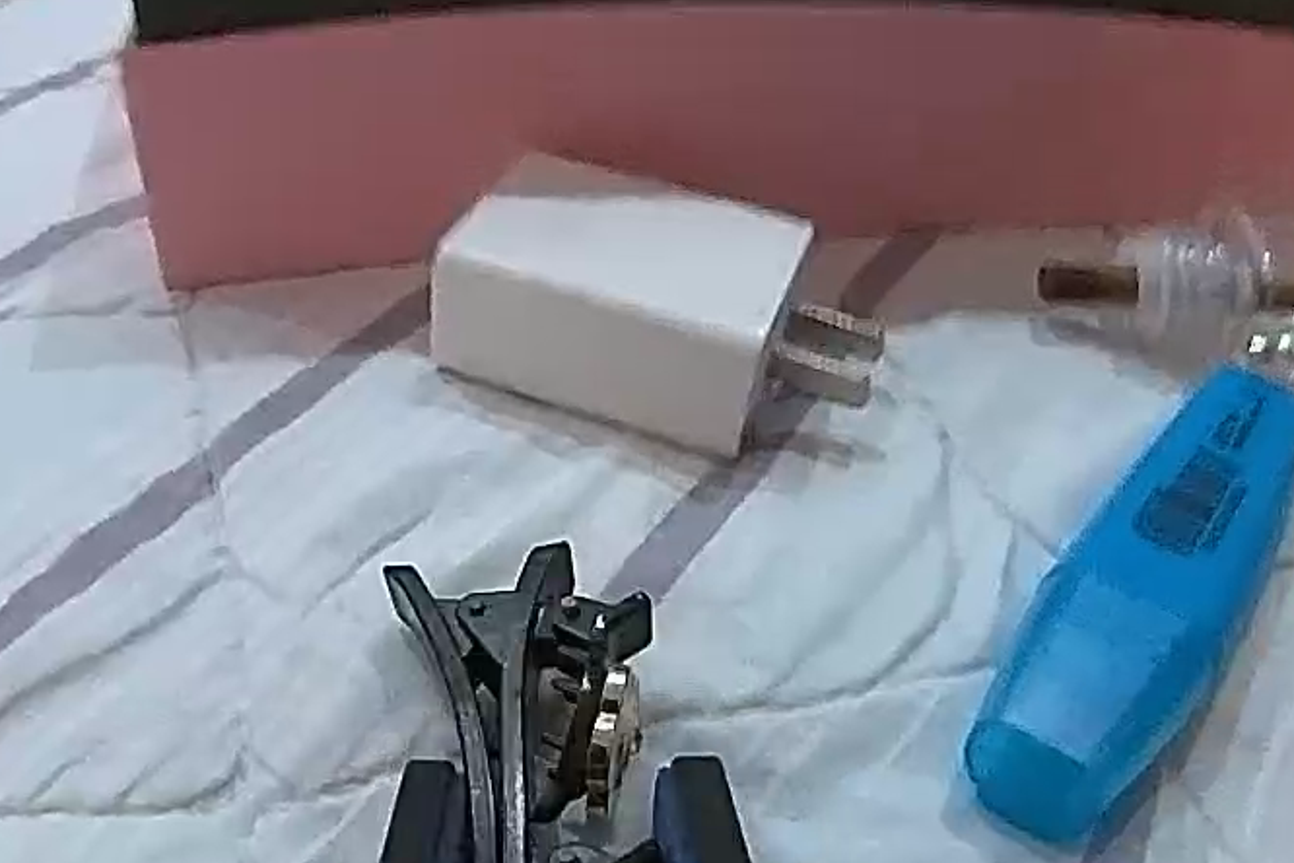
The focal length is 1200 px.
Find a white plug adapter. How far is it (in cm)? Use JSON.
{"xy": [593, 292], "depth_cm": 16.3}
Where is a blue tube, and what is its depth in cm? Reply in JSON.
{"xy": [1133, 624], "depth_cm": 12.9}
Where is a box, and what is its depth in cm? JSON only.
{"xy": [323, 100], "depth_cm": 18.0}
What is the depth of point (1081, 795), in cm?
11.8
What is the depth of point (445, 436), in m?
0.170
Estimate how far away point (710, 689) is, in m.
0.138
